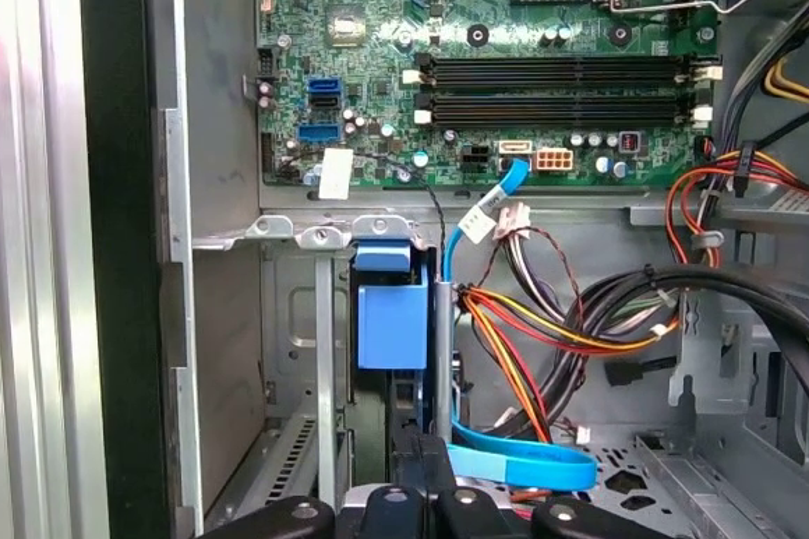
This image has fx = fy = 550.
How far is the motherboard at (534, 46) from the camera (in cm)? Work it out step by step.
Real size ≈ 24.2 cm
Opposite edges: (258, 46), (716, 46)
Size in pixels = 716 − 258 = 458 px
Distance from the camera = focal length × real size / size in pixels = 550 × 24.2 / 458 = 29.1 cm
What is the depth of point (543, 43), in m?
0.292
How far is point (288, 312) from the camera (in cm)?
33.0
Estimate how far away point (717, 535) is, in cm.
22.4
